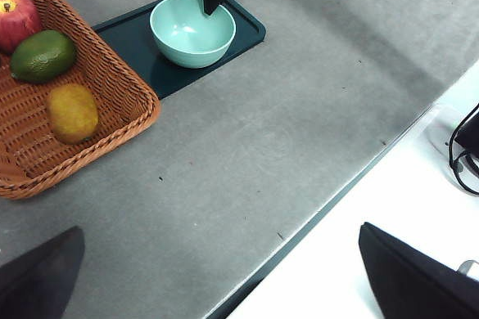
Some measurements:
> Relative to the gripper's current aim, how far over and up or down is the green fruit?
Left: 8.7 inches, up: 0.5 inches.
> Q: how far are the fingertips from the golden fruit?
13.6 inches.
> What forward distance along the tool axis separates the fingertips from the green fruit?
14.0 inches.
